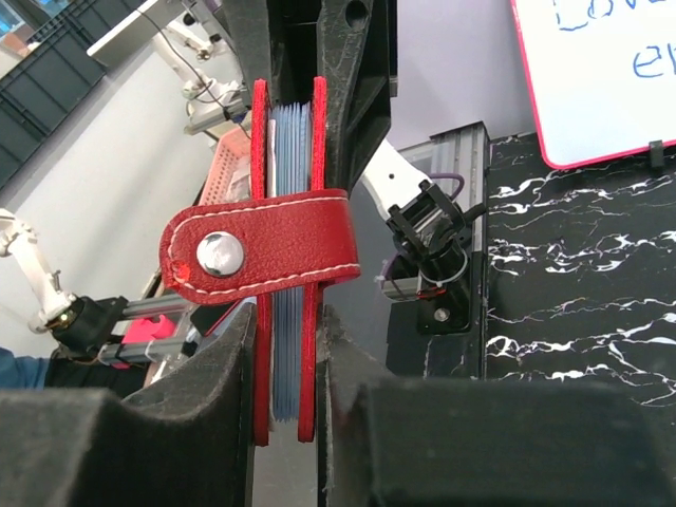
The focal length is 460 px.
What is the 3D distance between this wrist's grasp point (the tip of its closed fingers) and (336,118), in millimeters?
74

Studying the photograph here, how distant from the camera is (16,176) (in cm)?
197.4

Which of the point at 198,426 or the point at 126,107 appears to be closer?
the point at 198,426

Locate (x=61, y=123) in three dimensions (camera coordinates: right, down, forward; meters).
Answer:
(-1.359, -0.642, 2.174)

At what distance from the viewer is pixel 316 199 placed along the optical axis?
12.1 centimetres

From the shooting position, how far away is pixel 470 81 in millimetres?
757

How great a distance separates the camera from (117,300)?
3.285 feet

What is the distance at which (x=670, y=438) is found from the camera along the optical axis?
409 millimetres

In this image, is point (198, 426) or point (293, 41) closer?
point (198, 426)

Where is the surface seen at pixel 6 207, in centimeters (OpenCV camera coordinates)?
(-146.0, -20.3, 192.9)

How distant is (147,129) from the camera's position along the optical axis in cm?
261.7

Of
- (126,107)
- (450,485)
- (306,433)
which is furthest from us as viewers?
(126,107)

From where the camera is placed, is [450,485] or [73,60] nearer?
[450,485]

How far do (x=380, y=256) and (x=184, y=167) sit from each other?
2376 millimetres

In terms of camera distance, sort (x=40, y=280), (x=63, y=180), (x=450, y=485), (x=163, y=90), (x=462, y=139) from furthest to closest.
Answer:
(x=163, y=90) → (x=63, y=180) → (x=40, y=280) → (x=462, y=139) → (x=450, y=485)

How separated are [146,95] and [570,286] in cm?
270.7

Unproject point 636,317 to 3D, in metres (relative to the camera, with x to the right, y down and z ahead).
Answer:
(0.309, 0.066, 0.486)

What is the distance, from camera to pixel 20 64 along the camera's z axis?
203.6 cm

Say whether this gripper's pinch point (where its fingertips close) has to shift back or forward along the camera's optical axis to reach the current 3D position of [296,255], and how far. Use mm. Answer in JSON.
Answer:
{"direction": "back", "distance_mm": 30}

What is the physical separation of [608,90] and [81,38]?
2.59 meters

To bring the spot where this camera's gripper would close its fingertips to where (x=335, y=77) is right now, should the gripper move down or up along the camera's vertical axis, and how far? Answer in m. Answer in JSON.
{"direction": "up", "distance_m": 0.084}

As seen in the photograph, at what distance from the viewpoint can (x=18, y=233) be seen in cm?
84.2

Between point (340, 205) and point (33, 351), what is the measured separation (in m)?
2.23

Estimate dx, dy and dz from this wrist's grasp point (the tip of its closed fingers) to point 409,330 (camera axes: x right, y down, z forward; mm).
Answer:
(110, 83, 466)

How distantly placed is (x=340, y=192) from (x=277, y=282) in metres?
0.03

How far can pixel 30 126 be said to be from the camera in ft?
6.66

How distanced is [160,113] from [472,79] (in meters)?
2.41
